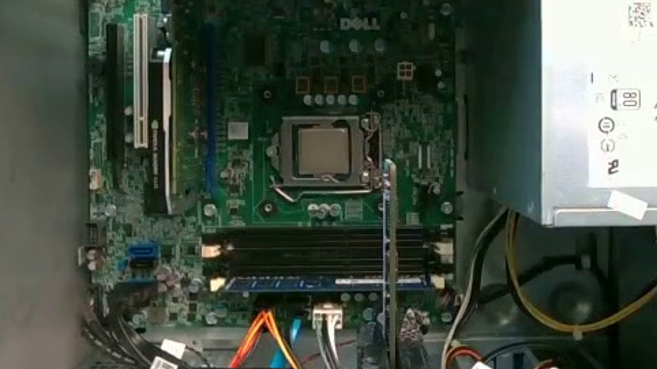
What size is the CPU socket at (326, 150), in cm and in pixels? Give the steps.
Actual size ~ 7.3 cm
Edges: (269, 150), (380, 150)
Apparent size = 380 - 269 = 111 px
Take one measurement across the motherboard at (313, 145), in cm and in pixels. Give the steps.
Actual size ~ 24.2 cm
Edges: (90, 143), (455, 147)
Apparent size = sqrt((455 - 90)**2 + (147 - 143)**2) = 365 px
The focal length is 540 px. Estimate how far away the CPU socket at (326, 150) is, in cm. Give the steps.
Depth = focal length * actual size / apparent size = 540 * 7.3 / 111 = 35.5 cm
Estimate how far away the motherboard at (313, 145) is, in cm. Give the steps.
Depth = focal length * actual size / apparent size = 540 * 24.2 / 365 = 35.8 cm
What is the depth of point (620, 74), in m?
0.217
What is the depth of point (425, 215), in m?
0.360
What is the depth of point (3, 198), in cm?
27.6
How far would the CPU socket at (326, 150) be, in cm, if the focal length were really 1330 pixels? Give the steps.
Depth = focal length * actual size / apparent size = 1330 * 7.3 / 111 = 87.5 cm
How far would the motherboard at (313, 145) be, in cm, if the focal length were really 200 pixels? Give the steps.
Depth = focal length * actual size / apparent size = 200 * 24.2 / 365 = 13.3 cm
